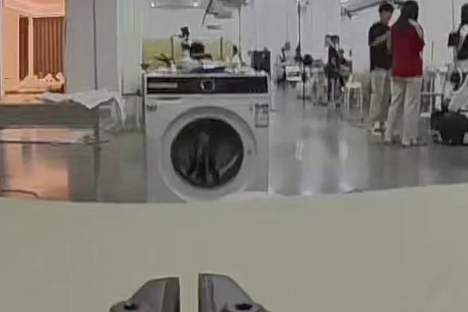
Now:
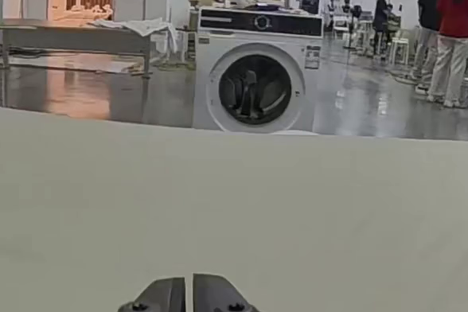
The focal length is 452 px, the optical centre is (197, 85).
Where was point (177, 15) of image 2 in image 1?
[128, 80]
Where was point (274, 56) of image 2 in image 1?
[224, 117]
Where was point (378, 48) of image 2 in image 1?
[332, 95]
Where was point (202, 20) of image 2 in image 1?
[149, 87]
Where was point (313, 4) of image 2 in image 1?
[264, 57]
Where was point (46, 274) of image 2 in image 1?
out of view
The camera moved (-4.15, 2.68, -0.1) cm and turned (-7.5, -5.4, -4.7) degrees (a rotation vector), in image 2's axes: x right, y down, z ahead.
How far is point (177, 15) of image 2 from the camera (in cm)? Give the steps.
In image 1: (128, 80)
Lens distortion: small
Corrected for the turn = (128, 80) rotated by (7.5, 5.4, 4.7) degrees = (174, 17)
Shift in x = 174 - 177 = -3 px, too small to triangulate
Depth ~ 753.5 cm
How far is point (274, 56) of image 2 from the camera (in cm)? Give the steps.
In image 1: (224, 117)
Lens distortion: small
Corrected for the turn = (224, 117) rotated by (7.5, 5.4, 4.7) degrees = (267, 62)
Shift in x = 267 - 274 = -7 px, too small to triangulate
Depth ~ 210.7 cm
